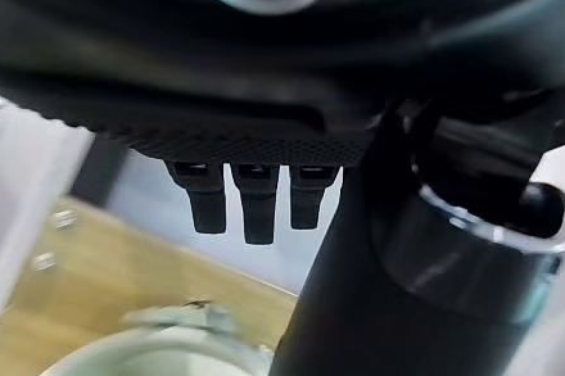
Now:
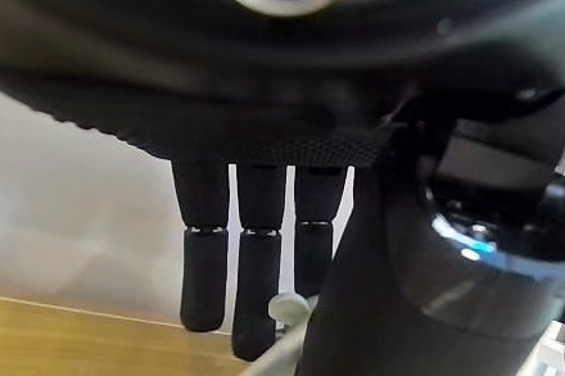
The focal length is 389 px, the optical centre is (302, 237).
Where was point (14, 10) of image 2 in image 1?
on the gripper
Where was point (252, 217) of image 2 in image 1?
on the gripper
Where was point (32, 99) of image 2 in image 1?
on the gripper
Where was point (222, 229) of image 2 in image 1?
on the gripper
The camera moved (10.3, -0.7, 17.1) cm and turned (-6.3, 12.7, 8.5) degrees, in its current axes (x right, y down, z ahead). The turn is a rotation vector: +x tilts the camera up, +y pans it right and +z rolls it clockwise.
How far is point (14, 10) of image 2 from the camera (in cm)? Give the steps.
In image 1: it moves with the camera, so can't triangulate
Depth by eye ≈ 4.8 cm
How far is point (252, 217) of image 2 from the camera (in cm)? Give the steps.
In image 1: it moves with the camera, so can't triangulate
Depth by eye ≈ 14.8 cm
